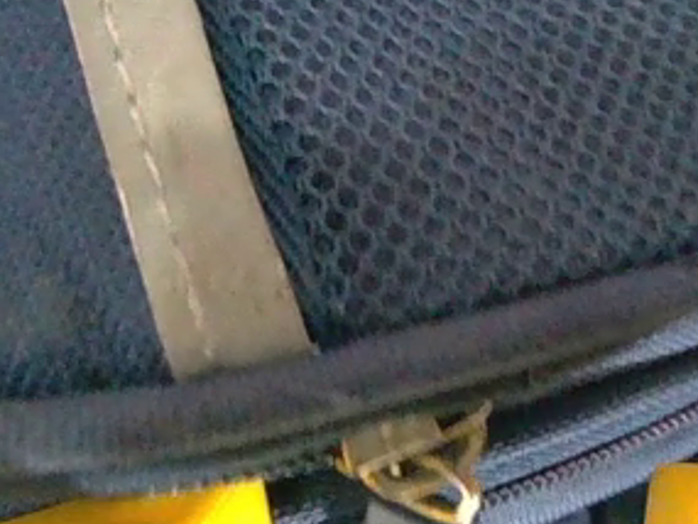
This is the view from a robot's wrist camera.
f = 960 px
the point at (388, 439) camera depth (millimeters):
82
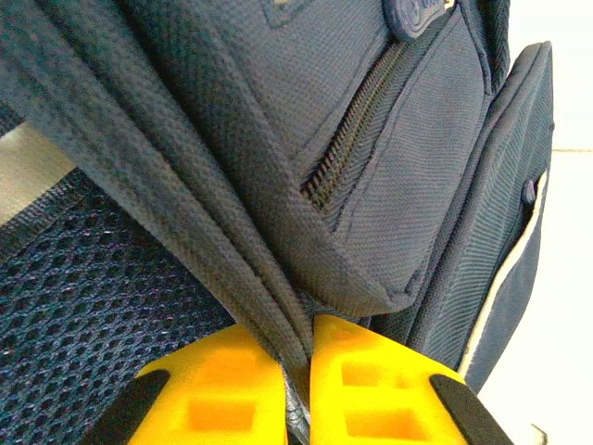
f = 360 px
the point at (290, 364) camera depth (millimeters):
76
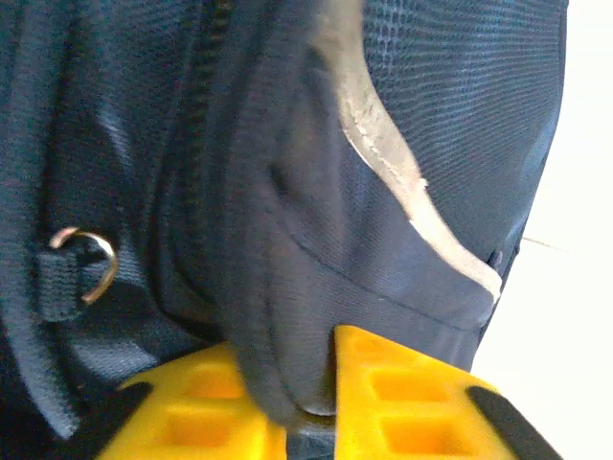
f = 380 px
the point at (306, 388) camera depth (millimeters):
71
